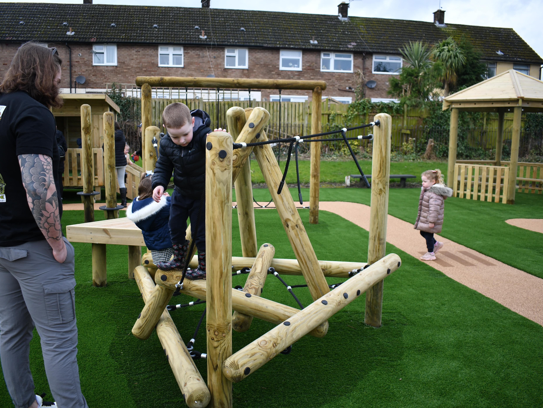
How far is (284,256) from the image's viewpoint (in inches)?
231

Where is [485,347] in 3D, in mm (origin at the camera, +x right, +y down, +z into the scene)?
(1750, 1173, 3447)

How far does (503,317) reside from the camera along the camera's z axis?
4.07 m

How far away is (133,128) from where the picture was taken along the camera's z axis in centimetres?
1668

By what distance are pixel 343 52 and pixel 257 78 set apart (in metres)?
5.26

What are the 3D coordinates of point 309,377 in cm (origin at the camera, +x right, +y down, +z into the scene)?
(27, 123, 297)

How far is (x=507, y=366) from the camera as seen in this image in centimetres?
316

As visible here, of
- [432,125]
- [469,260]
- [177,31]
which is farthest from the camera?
[177,31]

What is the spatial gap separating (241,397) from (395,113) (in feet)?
57.6

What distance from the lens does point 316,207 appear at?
7.96 meters

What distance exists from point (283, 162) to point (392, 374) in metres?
10.3

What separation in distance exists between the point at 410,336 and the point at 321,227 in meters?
4.20

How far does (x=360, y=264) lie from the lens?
389cm

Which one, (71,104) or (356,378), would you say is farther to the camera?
(71,104)

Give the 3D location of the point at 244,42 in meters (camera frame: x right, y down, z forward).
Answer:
(-1.50, -9.02, 23.24)

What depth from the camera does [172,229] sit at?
313 cm

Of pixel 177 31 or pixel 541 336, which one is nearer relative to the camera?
pixel 541 336

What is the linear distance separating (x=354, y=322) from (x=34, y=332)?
2834 millimetres

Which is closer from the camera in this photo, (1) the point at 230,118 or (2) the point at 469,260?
(1) the point at 230,118

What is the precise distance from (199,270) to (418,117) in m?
17.6

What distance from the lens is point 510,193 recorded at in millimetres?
10988

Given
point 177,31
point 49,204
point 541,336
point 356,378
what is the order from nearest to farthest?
point 49,204
point 356,378
point 541,336
point 177,31

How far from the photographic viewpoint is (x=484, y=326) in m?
3.86
